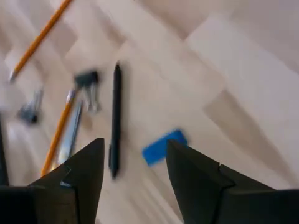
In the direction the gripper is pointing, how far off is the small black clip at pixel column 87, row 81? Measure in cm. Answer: 17.4 cm in the pointing direction.
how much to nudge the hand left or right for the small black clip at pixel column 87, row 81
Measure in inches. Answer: It comes to 2.2 in left.
